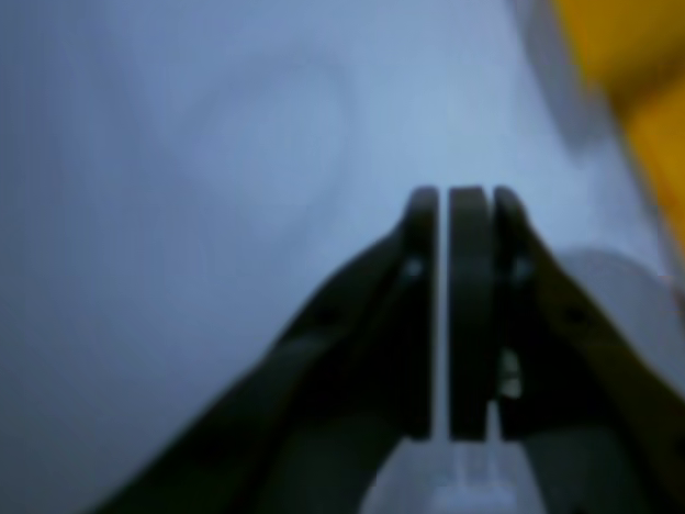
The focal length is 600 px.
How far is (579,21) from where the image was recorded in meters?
0.14

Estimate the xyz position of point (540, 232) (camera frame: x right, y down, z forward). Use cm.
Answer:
(5.1, -0.6, 14.7)

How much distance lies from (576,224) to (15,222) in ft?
0.72

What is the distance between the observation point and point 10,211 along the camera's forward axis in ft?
0.87

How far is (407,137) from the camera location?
16.8 cm

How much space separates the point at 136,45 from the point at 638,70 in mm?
172

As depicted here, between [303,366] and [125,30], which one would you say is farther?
[125,30]

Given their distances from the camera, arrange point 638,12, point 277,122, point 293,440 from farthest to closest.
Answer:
point 277,122, point 638,12, point 293,440

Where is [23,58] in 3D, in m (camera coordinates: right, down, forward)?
(-0.121, -0.077, 0.259)

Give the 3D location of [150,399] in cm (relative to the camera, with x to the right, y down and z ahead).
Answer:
(-6.4, 4.9, 22.4)

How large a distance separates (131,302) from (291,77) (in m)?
0.10

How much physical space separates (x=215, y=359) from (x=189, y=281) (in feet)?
0.09

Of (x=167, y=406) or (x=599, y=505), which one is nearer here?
(x=599, y=505)

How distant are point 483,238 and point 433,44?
3.38 inches

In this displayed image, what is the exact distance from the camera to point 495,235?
0.10 m

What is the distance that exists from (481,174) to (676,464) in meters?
0.11

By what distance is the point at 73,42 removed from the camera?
24.4 centimetres

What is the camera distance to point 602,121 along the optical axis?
138mm

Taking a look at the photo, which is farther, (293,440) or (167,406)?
(167,406)

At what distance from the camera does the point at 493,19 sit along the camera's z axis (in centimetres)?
15.4

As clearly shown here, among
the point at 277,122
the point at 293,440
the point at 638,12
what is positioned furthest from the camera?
the point at 277,122

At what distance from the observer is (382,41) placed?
6.79 inches

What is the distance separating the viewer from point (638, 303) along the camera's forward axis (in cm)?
13.3
